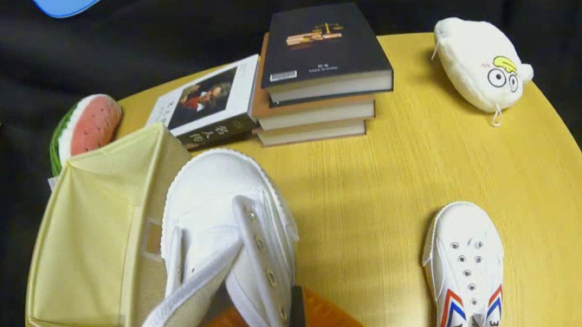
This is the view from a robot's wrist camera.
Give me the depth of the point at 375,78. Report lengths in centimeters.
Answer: Roughly 33.8 cm.
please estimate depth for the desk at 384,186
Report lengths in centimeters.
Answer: Estimated at 36.2 cm.
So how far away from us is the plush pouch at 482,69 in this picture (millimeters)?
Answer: About 332 mm from the camera.
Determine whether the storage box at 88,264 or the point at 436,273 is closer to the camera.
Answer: The point at 436,273, I think.
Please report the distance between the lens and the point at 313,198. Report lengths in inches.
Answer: The depth is 15.0 in.
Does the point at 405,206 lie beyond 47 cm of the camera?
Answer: no
